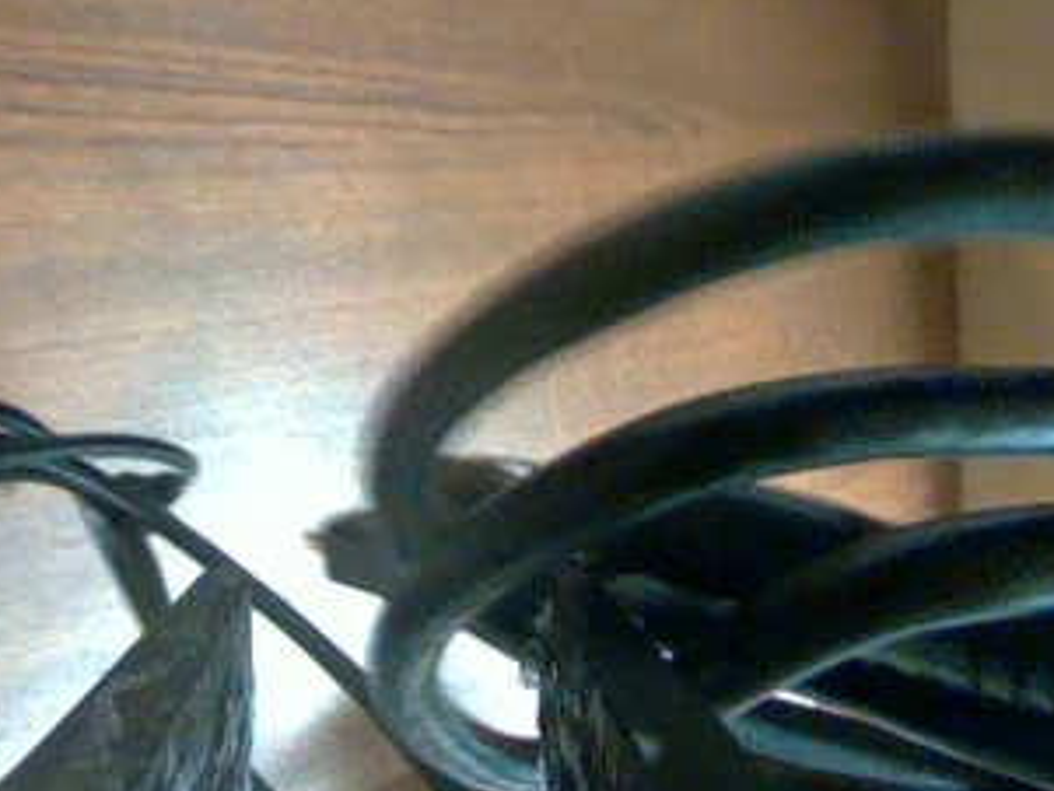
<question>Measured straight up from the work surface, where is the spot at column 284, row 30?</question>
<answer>Its height is 0.0 centimetres.</answer>
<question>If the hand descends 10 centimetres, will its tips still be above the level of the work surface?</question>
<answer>yes</answer>
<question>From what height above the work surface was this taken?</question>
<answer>The camera is at 36.7 centimetres.</answer>
